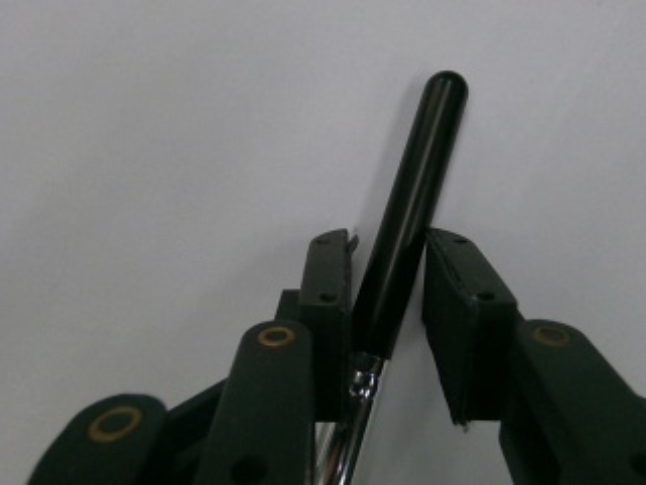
Query: Measure longest side of the glossy black tube.
Result: 64 mm
Query: Let's figure out how wide the glossy black tube is.
Result: 10 mm
Query: Estimate how far from the lens the glossy black tube is.
Result: 94 mm
